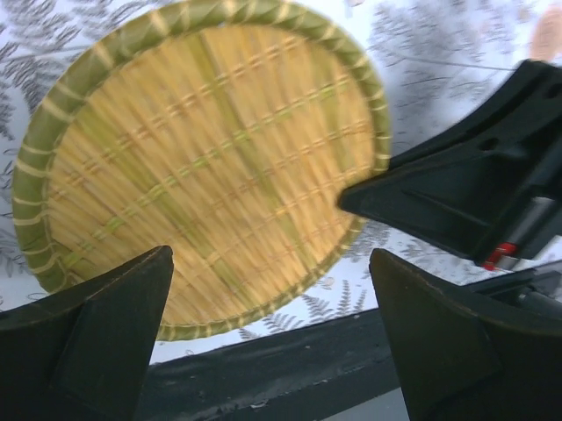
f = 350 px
Input: What is the distance that the fingertips are from the plate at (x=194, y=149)? A rough figure will do.
Output: Around 6 centimeters
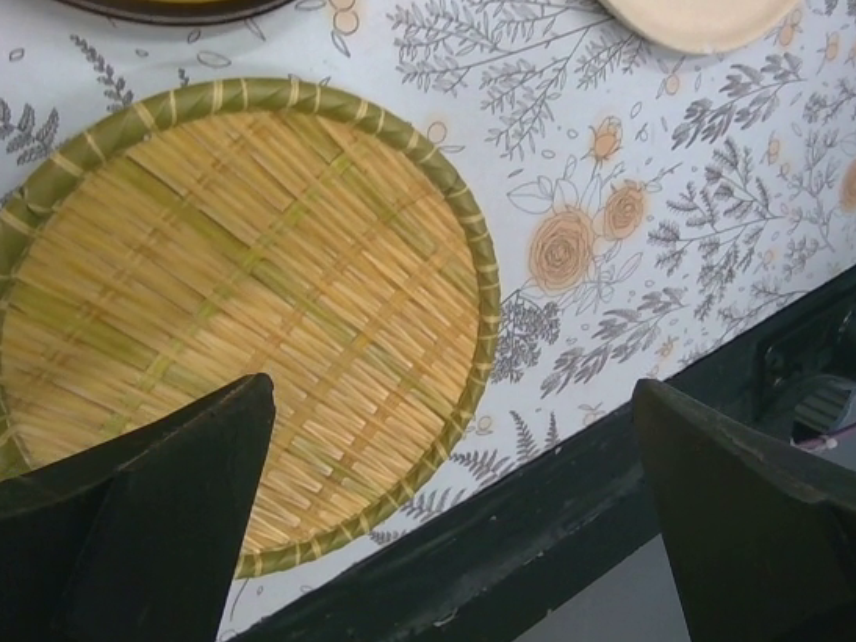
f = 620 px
Input: What is the distance that the fingertips are from the woven-straw plate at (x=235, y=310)? A rough figure will do.
Output: Around 10 centimeters
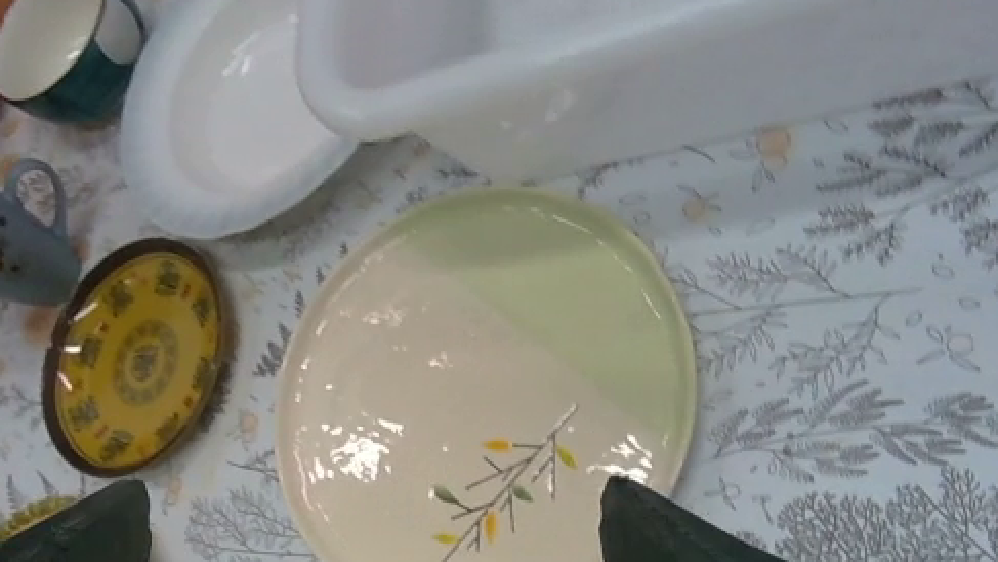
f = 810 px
Input: What is the distance that the fingertips are from the cream sprig plate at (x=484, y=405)? A rough figure will do.
Output: Around 23 centimeters
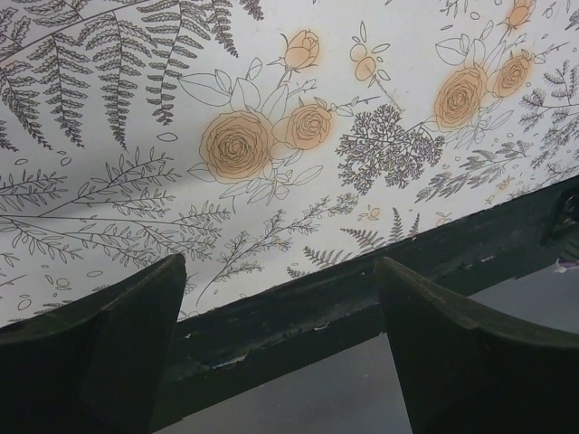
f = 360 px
Input: What is the distance that the fingertips are from the cloth at (x=280, y=266)? A rough figure will do.
Output: Around 10 centimeters
